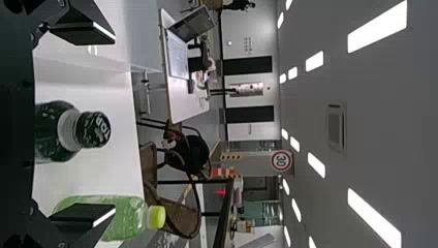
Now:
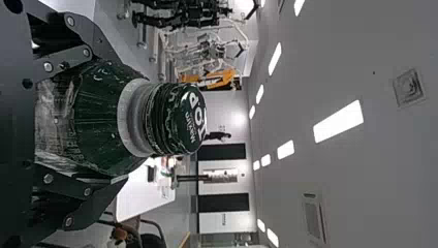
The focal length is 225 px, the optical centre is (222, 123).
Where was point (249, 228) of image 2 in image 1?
[273, 137]
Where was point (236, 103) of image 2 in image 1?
[262, 13]
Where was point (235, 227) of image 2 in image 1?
[259, 136]
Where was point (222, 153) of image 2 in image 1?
[247, 67]
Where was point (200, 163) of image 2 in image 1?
[226, 78]
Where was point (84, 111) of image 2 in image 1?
moved
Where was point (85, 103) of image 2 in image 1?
moved
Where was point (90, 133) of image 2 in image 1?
moved
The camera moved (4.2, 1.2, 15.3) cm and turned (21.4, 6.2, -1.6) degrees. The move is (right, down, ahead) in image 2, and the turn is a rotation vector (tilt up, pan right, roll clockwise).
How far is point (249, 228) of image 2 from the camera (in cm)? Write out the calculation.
Match in image 1: (273, 137)
Lens distortion: small
Corrected for the turn = (273, 137) rotated by (-21.4, -6.2, 1.6) degrees = (250, 228)
Parallax in x = 250 - 249 = 1 px, too small to triangulate
Estimated depth ≈ 749.2 cm
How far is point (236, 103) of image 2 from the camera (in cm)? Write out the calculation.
Match in image 1: (262, 13)
Lens distortion: small
Corrected for the turn = (262, 13) rotated by (-21.4, -6.2, 1.6) degrees = (236, 106)
Parallax in y = 106 - 103 = 3 px, too small to triangulate
Estimated depth ≈ 805.9 cm
